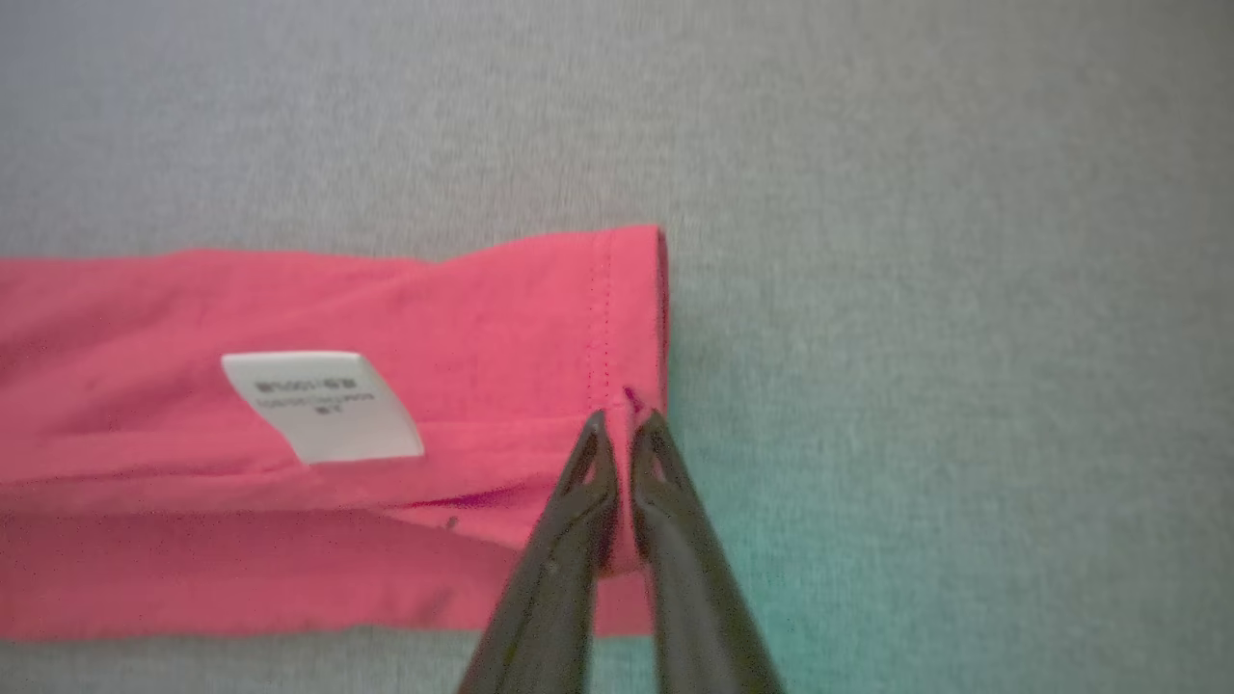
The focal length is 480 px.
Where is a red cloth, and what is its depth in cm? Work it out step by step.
Location: (177, 531)
Edge pixels: (329, 256), (337, 627)
Apparent span = √((337 - 329)² + (627 - 256)²) = 371 px
Actual span ≈ 11.6 cm
Depth = focal length · actual span / apparent span = 480 · 11.6 / 371 = 15.0 cm
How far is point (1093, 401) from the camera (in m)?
0.133
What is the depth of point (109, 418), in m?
0.140
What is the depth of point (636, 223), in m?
0.159
